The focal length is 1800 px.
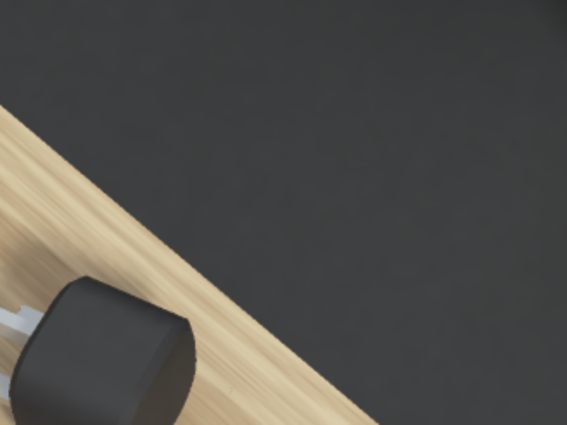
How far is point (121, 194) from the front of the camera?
547 millimetres

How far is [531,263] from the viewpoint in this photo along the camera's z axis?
534 millimetres

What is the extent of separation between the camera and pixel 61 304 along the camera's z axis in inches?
18.68

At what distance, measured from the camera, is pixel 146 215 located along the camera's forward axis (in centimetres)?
54.3

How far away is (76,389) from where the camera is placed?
1.519ft

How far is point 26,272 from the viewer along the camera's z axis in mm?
532
